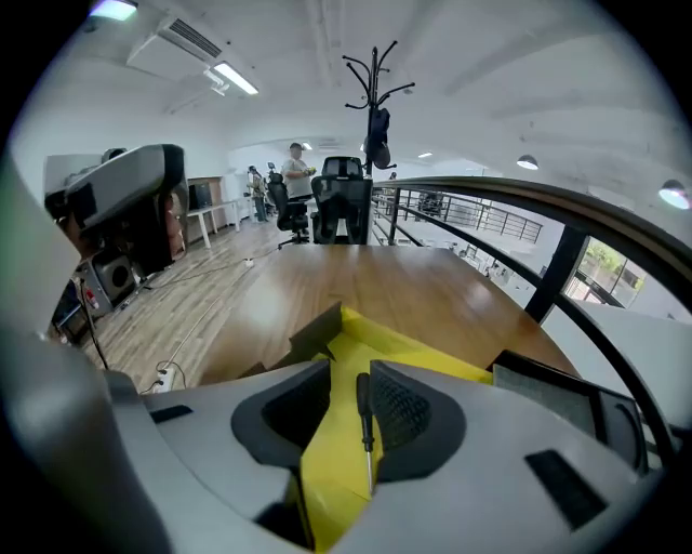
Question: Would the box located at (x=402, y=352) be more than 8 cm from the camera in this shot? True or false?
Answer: true

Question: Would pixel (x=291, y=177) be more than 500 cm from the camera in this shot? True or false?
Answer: false

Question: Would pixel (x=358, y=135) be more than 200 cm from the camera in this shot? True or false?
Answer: true

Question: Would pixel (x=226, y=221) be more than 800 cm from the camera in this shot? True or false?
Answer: false

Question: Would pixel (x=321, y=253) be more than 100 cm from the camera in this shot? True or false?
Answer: false

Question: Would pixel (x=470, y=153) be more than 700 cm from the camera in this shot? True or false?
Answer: false

